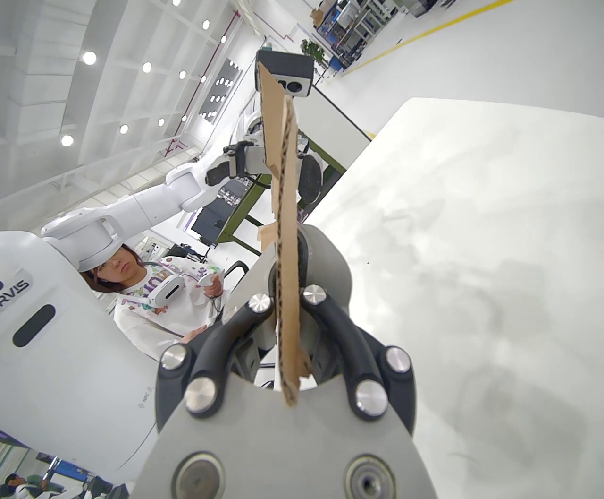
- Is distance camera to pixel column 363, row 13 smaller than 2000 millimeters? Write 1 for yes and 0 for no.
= 0
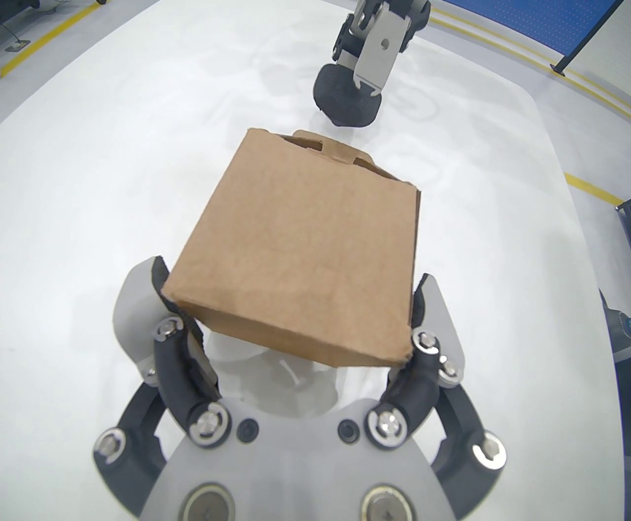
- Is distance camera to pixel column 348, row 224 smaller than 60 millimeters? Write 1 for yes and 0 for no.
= 0
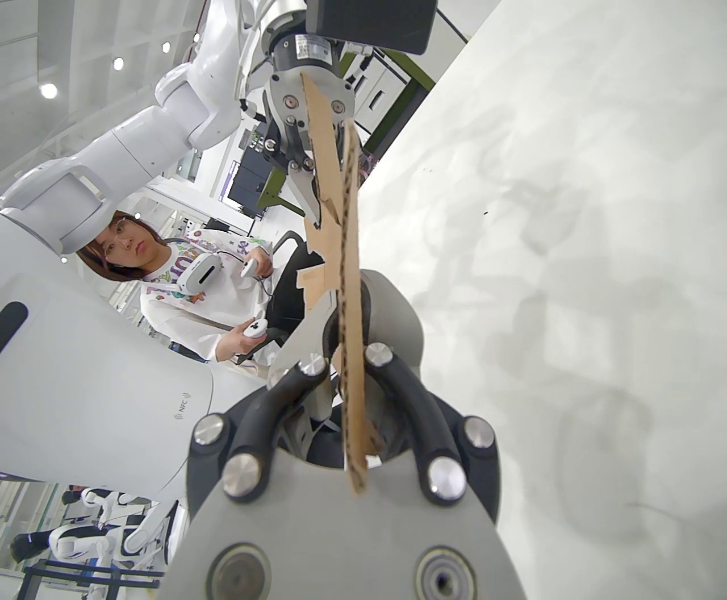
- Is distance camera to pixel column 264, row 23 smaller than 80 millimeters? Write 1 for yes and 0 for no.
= 0
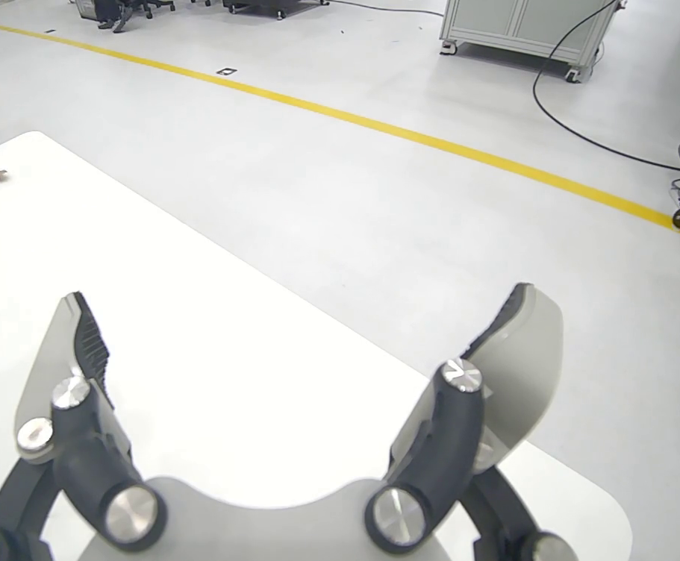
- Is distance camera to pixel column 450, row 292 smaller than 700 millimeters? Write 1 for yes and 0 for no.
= 0
